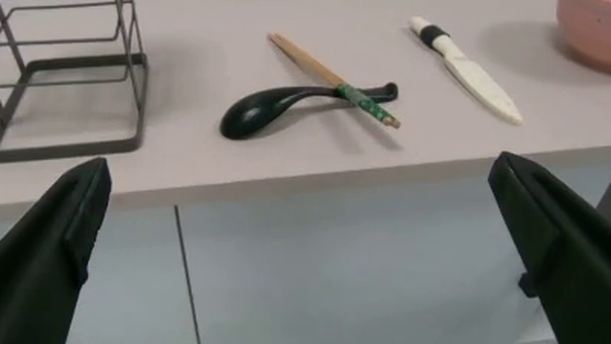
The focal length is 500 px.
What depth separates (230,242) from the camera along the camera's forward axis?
0.41m

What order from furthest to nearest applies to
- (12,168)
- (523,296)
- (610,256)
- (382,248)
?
(523,296), (382,248), (12,168), (610,256)

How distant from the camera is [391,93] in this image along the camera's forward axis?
0.46m

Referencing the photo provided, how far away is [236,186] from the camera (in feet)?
1.20

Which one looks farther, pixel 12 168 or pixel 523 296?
pixel 523 296

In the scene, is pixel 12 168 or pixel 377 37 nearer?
pixel 12 168

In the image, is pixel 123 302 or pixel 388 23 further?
pixel 388 23

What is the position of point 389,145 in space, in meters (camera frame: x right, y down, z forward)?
(0.066, -0.021, 0.407)

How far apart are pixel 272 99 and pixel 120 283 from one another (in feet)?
0.68

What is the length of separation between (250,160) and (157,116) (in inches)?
4.09

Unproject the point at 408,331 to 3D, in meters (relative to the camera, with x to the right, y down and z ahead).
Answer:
(0.115, 0.181, 0.566)

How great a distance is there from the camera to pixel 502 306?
0.57m

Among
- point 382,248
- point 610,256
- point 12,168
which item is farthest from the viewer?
point 382,248

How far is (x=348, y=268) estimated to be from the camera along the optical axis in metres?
0.47

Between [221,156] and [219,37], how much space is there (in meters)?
0.22

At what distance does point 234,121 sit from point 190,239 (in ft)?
0.34

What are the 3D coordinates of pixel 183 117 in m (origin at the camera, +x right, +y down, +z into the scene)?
(-0.107, -0.046, 0.428)

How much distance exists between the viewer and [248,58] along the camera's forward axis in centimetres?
51.9

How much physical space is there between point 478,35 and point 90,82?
0.42 metres

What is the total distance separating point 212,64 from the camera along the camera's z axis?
50.8cm

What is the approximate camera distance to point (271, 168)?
0.38 metres

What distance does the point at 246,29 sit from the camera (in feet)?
1.91

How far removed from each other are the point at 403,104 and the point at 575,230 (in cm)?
36.4
